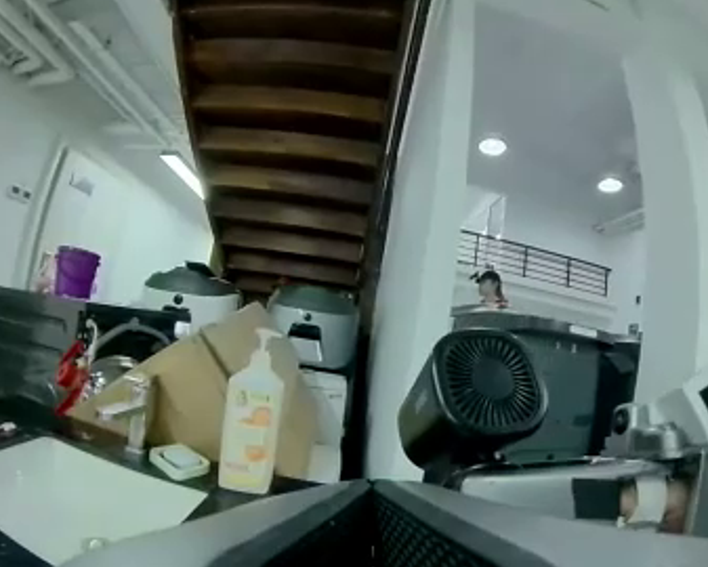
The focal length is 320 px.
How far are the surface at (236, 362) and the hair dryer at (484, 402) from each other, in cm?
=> 57 centimeters
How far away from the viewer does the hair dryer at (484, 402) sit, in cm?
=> 14 centimeters
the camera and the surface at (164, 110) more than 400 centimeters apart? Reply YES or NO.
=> NO
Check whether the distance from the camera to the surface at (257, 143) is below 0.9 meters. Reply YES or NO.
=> NO
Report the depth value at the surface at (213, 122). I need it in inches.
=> 78 inches
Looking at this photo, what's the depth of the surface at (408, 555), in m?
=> 0.07 meters
